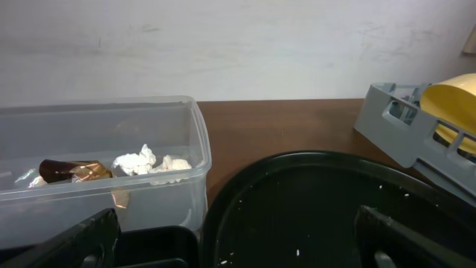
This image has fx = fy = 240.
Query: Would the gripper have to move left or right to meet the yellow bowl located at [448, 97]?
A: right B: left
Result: A
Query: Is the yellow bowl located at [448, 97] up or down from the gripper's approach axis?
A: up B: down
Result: B
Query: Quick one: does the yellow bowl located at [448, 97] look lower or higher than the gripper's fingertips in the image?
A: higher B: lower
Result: A
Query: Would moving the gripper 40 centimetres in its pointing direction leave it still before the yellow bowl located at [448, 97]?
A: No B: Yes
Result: A
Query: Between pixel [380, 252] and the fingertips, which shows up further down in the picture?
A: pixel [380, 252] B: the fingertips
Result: A
